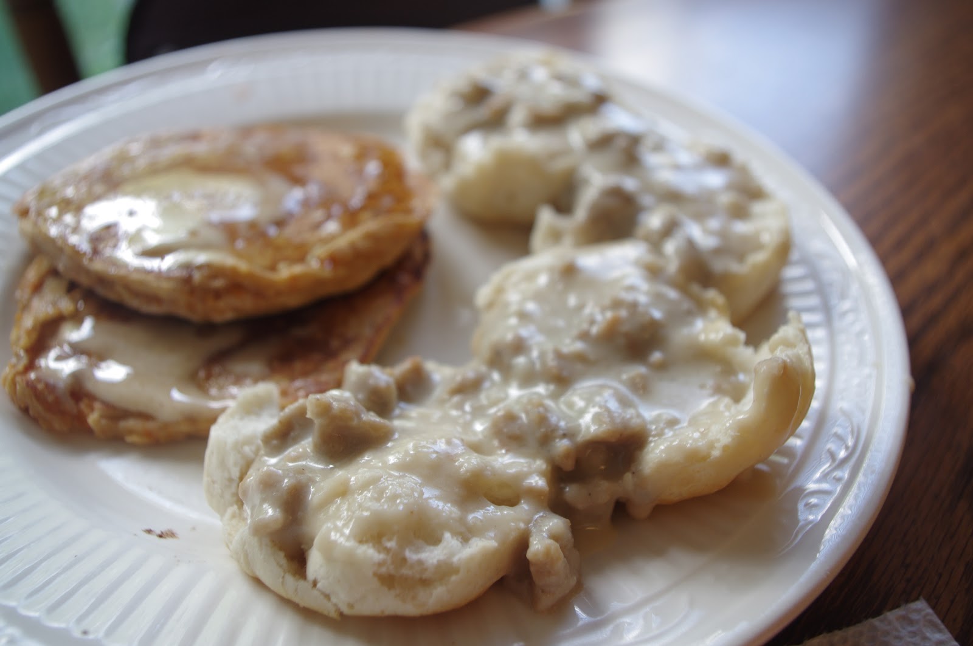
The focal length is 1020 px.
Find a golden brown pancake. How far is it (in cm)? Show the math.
Position in the image: (228, 219)
Endpoints: (20, 231), (429, 207)
Apparent size = sqrt((429 - 20)^2 + (231 - 207)^2) = 410 px
Real size ≈ 10.5 cm
Distance = focal length * real size / apparent size = 1020 * 10.5 / 410 = 26.1 cm
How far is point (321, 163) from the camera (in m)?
0.29
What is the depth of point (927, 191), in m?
0.32
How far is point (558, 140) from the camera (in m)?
0.29
